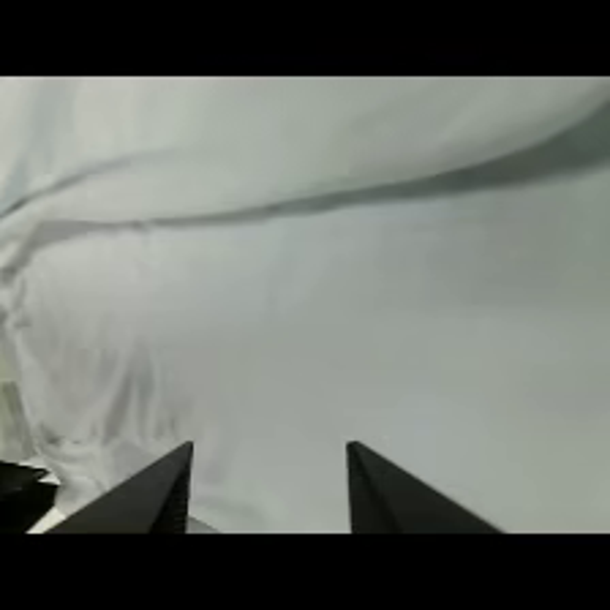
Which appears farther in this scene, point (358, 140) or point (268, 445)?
point (268, 445)

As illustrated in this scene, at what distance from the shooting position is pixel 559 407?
22.1 centimetres

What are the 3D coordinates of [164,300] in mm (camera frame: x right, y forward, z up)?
(-67, 415, 25)

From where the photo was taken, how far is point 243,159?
0.319 metres

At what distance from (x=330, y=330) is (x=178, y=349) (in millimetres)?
147

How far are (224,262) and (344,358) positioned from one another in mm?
98

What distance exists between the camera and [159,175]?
1.259 feet

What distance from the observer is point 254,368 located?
1.164 ft

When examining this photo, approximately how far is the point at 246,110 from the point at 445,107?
4.51 inches

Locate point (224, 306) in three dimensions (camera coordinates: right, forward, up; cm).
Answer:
(-2.3, 36.3, 1.9)

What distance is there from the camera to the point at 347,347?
0.294m

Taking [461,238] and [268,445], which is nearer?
[461,238]

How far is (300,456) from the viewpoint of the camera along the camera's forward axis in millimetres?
340

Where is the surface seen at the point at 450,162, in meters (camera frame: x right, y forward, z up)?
(0.069, 0.231, 0.065)

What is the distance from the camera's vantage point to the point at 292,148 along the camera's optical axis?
0.291m

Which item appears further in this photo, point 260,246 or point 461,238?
point 260,246

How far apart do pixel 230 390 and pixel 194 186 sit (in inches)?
4.82

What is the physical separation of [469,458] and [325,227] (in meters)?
0.119

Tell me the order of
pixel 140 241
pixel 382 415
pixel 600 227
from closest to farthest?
pixel 600 227, pixel 382 415, pixel 140 241

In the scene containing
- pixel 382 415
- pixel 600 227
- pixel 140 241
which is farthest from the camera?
pixel 140 241

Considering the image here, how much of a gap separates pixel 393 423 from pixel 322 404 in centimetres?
4.5

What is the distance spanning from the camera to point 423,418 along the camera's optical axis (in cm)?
26.9

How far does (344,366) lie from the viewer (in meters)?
0.299
